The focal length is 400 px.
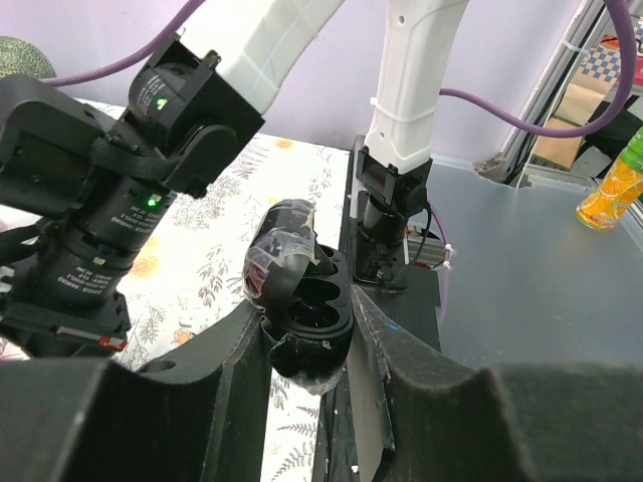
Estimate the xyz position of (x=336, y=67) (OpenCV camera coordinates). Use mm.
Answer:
(40, -315, 699)

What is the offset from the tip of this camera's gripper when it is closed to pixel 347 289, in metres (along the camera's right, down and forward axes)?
(0.012, -0.004, -0.023)

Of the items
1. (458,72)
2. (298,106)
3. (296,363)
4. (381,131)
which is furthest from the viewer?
(298,106)

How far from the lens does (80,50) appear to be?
2.379 ft

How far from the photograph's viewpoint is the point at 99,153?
0.227 m

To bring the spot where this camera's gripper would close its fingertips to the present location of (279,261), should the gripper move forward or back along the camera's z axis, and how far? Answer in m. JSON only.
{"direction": "back", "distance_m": 0.048}

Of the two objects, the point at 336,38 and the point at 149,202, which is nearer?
the point at 149,202

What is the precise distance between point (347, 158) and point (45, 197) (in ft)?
1.862

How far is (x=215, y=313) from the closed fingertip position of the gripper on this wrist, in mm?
315

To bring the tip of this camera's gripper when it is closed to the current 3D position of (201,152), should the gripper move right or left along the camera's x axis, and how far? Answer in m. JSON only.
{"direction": "left", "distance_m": 0.068}

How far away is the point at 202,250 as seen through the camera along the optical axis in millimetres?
507

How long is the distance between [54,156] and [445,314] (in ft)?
1.433

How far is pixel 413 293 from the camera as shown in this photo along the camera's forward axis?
1.664ft

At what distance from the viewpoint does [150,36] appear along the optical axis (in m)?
0.695

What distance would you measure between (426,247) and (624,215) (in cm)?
45.2

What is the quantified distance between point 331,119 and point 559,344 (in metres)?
0.537

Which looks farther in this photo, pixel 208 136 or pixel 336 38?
pixel 336 38

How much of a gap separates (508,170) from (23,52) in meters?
0.849

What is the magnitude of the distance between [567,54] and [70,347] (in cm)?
76.7

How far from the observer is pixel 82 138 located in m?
0.222

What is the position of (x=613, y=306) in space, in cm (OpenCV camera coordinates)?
(42.4, 8.8, 55.0)

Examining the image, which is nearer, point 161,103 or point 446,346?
point 161,103

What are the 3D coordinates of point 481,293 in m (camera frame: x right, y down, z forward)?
(0.227, 0.066, 0.529)

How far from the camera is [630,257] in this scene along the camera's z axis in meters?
0.640

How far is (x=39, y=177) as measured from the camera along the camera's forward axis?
0.215 meters

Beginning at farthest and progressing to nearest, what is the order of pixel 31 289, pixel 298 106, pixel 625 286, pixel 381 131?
1. pixel 298 106
2. pixel 625 286
3. pixel 381 131
4. pixel 31 289

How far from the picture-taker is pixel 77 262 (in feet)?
0.863
